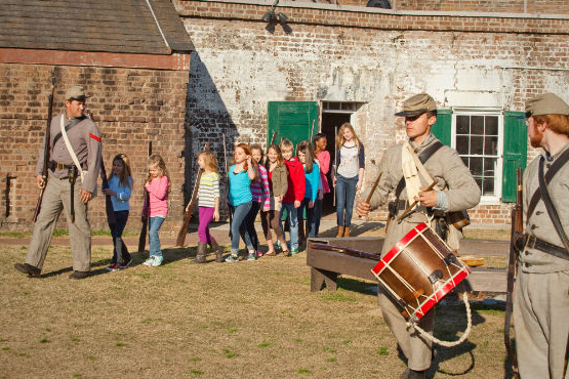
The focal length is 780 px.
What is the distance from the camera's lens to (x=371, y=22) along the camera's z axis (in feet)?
56.3

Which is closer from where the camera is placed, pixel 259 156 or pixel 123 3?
pixel 259 156

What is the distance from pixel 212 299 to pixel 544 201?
178 inches

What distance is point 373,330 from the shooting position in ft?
23.1

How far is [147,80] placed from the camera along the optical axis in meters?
14.3

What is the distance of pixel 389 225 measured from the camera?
5564 mm

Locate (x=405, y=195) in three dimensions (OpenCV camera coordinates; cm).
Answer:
(83, 4, 541)

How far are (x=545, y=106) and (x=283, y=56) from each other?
12474 millimetres

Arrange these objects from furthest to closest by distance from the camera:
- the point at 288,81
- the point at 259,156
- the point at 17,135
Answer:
the point at 288,81
the point at 17,135
the point at 259,156

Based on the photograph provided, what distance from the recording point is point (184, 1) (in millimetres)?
16160

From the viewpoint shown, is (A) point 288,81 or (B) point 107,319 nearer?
(B) point 107,319

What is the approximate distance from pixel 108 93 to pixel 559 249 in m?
11.1

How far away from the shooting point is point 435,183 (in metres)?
5.17

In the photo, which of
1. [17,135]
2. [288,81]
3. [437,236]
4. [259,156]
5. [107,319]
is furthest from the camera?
[288,81]

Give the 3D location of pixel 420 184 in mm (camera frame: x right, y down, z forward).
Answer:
(924, -31, 5311)

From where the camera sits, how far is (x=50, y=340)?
633cm

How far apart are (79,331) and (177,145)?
794cm

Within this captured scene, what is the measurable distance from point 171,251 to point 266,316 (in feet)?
15.2

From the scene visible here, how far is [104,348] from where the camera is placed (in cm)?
614

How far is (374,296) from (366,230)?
6725 mm

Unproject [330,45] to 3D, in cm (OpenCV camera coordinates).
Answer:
(100, -311, 1696)

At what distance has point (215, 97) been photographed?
1635cm

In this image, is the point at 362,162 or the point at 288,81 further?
the point at 288,81
